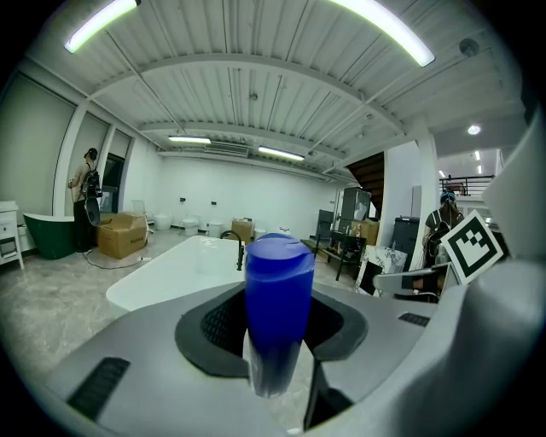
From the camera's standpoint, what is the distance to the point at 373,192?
302.5 cm

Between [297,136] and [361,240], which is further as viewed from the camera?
[297,136]

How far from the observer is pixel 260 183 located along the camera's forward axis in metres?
4.19

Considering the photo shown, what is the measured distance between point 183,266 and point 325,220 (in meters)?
4.44

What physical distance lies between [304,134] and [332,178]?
6.887 feet

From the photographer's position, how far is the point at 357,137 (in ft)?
7.04

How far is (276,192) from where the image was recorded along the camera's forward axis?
4.29 meters

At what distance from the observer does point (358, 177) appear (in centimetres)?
327.9

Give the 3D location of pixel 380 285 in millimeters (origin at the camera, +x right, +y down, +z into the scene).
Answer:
(188, 112, 165)

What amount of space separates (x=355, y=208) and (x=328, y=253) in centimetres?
127.8

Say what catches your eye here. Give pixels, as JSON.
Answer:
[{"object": "blue bottle", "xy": [278, 311]}]

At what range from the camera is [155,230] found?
3.15 m

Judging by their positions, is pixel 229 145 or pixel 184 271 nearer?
pixel 184 271

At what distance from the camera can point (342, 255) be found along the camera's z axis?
202.6 centimetres

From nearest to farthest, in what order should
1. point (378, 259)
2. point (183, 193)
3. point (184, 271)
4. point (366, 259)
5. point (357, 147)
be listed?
point (184, 271)
point (378, 259)
point (366, 259)
point (357, 147)
point (183, 193)

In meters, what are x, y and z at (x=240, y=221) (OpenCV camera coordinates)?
(-0.856, 0.042, 3.608)

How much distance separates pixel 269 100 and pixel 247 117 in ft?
2.17

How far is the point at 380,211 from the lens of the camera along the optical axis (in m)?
3.49
